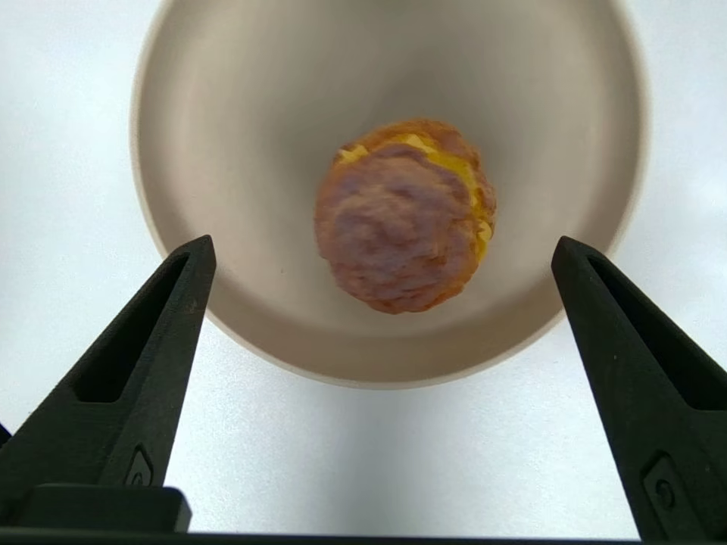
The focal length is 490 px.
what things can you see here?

a round browned bun-like item, a beige plate, a white surface and two dark gripper fingers.

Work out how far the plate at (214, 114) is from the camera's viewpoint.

0.236 metres

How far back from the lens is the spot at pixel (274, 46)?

0.238 metres

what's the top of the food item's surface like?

it looks bumpy and wrinkled, with brown patches and some yellow showing near the edge.

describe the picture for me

a round, browned bun-like item sits on a beige plate on a white surface, with two black gripper fingers reaching in from the sides.

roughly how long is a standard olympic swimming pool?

50 metres

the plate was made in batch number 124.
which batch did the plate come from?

the plate came from batch 124.

